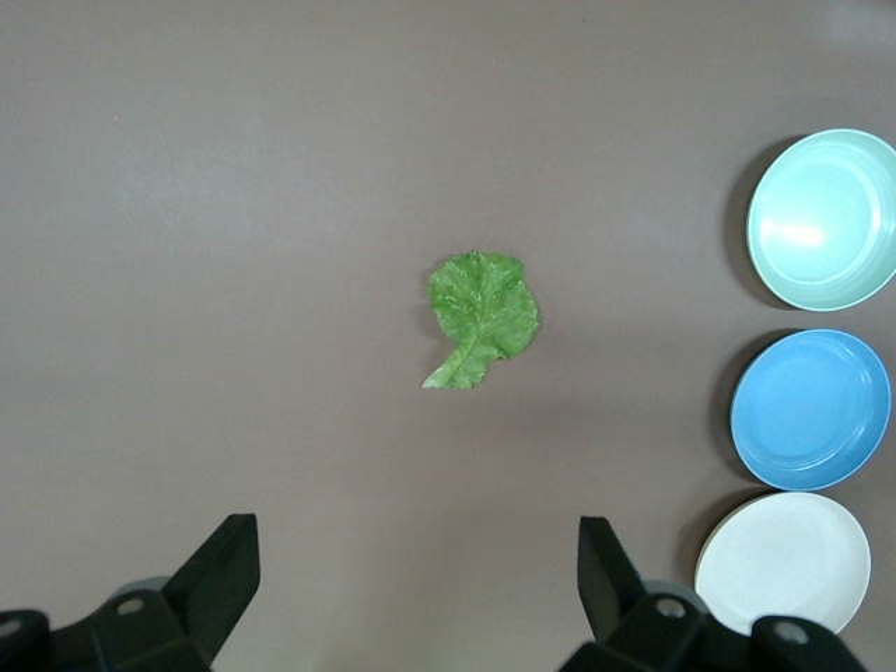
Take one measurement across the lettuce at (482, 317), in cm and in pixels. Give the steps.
Physical size ≈ 14.2 cm
Edges: (479, 383), (486, 254)
Apparent size = √((486 - 479)² + (383 - 254)²) = 129 px
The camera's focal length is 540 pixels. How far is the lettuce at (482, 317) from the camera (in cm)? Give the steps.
Depth = focal length × physical size / apparent size = 540 × 14.2 / 129 = 59.4 cm
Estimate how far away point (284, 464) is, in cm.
61.4
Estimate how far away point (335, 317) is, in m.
0.59
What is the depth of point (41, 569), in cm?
61.0
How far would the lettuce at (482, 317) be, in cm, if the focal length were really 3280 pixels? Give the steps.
Depth = focal length × physical size / apparent size = 3280 × 14.2 / 129 = 361.1 cm
